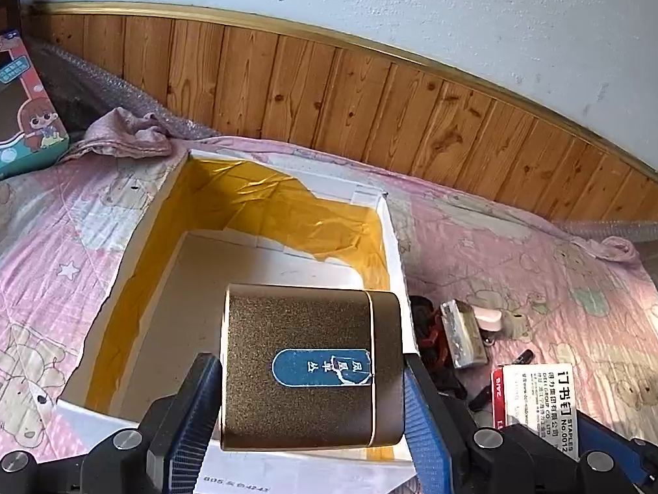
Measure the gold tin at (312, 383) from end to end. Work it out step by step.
Real span ≈ 4.4 cm
Endpoints: (312, 287), (312, 448)
Span in pixels = 448 - 287 = 161 px
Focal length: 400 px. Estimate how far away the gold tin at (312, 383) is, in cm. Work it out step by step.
Depth = focal length * real span / span in pixels = 400 * 4.4 / 161 = 10.9 cm
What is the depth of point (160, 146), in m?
0.602
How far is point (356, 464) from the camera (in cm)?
20.4
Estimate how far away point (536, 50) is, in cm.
52.4
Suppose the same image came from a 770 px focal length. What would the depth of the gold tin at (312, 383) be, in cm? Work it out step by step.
Depth = focal length * real span / span in pixels = 770 * 4.4 / 161 = 21.0 cm
